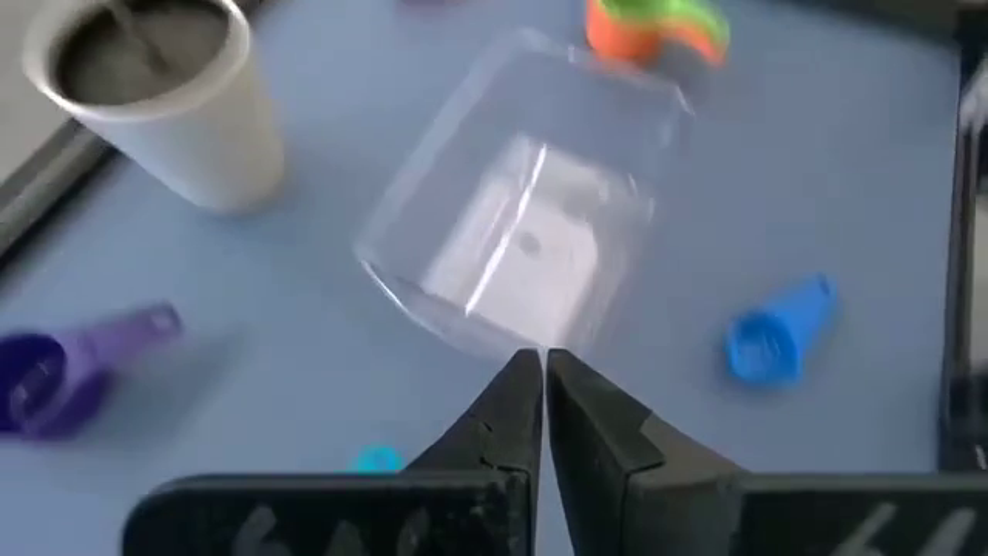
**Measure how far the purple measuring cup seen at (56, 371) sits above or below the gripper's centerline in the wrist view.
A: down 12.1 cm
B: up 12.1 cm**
A

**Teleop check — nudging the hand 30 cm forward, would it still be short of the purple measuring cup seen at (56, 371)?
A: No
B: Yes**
A

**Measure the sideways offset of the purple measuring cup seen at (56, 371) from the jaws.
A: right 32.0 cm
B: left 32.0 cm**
B

